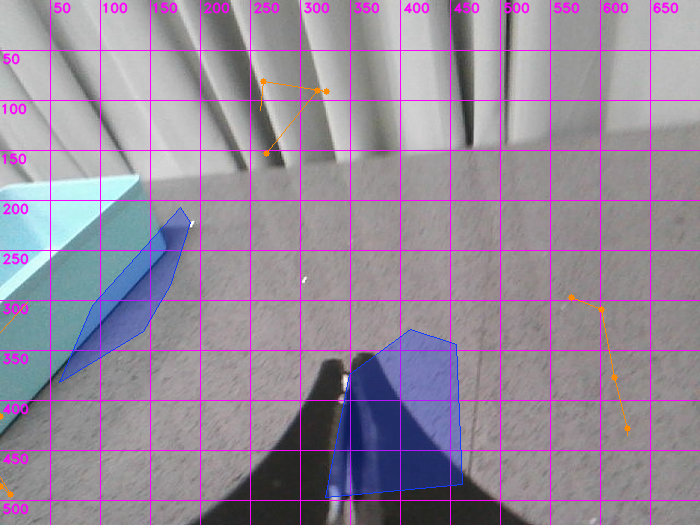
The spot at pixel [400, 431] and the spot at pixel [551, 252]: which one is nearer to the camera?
The spot at pixel [400, 431].
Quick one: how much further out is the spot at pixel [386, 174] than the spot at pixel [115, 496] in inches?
11.8 inches.
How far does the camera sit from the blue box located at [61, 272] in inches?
21.2 inches.
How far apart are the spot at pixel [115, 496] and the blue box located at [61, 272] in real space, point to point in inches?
9.2 inches.
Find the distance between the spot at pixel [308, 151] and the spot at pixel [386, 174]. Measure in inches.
6.2 inches.
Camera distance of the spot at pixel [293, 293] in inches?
21.9 inches.
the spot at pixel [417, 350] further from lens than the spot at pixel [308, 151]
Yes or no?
No.
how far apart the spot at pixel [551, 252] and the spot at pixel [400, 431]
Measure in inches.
18.5 inches.
